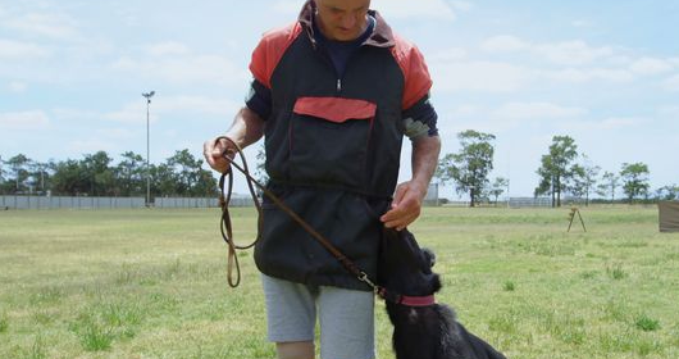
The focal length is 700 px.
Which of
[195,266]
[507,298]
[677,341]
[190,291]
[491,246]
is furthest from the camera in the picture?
[491,246]

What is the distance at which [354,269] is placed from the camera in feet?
8.37

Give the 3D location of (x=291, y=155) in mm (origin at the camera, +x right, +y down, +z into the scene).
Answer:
(-169, -85, 2627)

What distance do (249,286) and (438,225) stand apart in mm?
22952

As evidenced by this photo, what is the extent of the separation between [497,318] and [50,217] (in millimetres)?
45173

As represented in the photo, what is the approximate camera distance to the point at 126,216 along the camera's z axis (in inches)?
1987

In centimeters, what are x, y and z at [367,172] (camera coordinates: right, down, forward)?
(11, -2, 259)

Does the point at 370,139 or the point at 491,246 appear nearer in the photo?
the point at 370,139

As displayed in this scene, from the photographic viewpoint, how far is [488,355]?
3.14 metres

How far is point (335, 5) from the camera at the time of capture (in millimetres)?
2477

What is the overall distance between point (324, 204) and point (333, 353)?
546 mm

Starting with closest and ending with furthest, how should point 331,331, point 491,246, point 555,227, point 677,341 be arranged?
point 331,331
point 677,341
point 491,246
point 555,227

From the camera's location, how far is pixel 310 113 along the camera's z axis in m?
2.58

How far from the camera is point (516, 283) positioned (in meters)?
8.98

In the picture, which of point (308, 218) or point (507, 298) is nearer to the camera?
point (308, 218)

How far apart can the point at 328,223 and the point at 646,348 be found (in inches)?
146

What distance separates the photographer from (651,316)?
6.49m

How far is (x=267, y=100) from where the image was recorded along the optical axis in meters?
2.88

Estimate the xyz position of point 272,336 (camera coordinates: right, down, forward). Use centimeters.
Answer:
(-25, 60, 270)

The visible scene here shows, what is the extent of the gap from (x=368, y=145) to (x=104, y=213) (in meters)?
57.9

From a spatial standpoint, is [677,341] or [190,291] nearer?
[677,341]

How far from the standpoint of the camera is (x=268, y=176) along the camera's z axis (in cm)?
269

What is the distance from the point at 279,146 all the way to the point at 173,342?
4.09m
